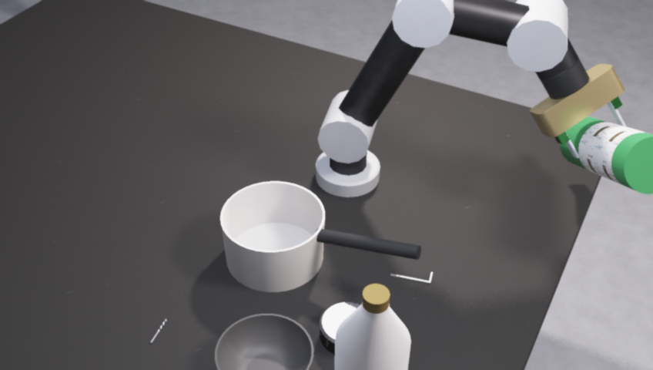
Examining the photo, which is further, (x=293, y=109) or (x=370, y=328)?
(x=293, y=109)

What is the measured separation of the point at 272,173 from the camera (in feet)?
4.949

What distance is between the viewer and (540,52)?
1233 mm

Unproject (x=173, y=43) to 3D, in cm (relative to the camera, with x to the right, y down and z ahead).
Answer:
(-36.7, -33.9, 188.1)

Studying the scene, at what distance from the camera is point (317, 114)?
5.450 feet

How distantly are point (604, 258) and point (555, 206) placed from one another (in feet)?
2.809

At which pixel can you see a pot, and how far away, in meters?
(282, 228), 1.386 meters

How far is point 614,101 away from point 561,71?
0.394ft

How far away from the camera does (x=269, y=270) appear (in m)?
1.243

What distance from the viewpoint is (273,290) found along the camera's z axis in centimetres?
127.5

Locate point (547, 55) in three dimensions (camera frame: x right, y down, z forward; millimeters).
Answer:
(347, -204, 1233)

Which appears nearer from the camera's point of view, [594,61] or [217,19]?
[594,61]

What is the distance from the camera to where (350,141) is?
4.527 ft

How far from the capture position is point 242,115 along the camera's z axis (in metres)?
1.657

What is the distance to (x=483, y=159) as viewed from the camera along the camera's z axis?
60.90 inches

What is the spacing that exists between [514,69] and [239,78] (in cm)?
151.2

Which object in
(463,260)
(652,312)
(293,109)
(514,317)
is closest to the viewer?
(514,317)

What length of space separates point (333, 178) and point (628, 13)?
2364 millimetres
